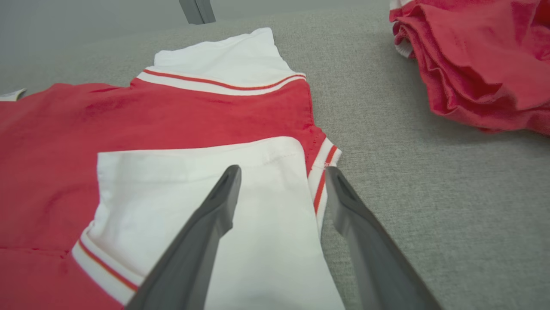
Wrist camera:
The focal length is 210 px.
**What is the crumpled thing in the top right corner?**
A bunched-up piece of red fabric

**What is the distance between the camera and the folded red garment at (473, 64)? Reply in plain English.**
Around 12.6cm.

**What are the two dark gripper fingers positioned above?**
They are above a garment spread out on a grey surface.

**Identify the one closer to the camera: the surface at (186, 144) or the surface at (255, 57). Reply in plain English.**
Pretty sure it's the surface at (186, 144).

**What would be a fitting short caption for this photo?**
Robot gripper over a red and white shirt

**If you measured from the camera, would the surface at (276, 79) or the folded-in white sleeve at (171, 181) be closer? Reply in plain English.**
Going with the folded-in white sleeve at (171, 181).

